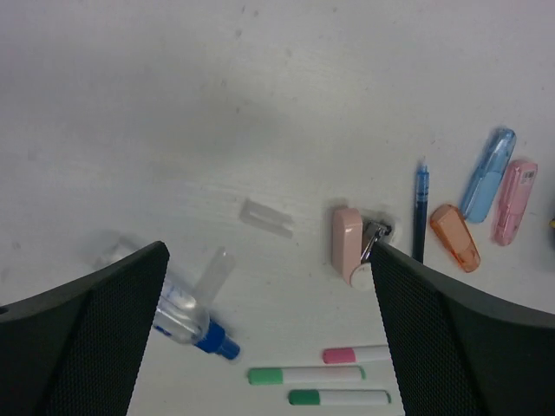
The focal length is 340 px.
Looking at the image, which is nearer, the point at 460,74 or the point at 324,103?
the point at 324,103

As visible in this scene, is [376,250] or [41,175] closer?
[376,250]

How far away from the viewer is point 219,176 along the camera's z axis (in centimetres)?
23.4

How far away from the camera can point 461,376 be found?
0.079 meters

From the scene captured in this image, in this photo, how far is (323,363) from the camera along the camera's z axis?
32.9 cm

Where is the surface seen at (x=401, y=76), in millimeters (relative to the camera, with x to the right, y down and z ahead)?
(87, -98, 246)

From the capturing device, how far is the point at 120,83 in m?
0.197

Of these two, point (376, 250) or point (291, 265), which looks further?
point (291, 265)

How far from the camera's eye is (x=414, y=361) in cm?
10.3

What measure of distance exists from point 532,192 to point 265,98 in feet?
0.936

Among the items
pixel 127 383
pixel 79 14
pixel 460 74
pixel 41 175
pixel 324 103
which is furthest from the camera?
pixel 460 74

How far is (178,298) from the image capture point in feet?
0.774

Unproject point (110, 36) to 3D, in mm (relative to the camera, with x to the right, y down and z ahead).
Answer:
(-96, -97, 187)

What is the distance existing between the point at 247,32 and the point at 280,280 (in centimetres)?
18.4

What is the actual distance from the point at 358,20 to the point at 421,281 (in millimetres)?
192

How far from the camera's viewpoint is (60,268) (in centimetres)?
22.4

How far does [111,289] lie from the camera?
0.102 metres

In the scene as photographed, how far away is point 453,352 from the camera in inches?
3.23

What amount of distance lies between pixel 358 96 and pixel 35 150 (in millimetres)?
210

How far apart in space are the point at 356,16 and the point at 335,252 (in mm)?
171

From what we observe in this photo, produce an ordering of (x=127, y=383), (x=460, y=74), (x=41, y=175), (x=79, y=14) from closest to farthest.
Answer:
(x=127, y=383) → (x=79, y=14) → (x=41, y=175) → (x=460, y=74)

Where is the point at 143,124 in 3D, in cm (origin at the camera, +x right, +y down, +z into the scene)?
(-8.6, -5.3, 20.8)

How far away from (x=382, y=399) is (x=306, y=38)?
0.366m
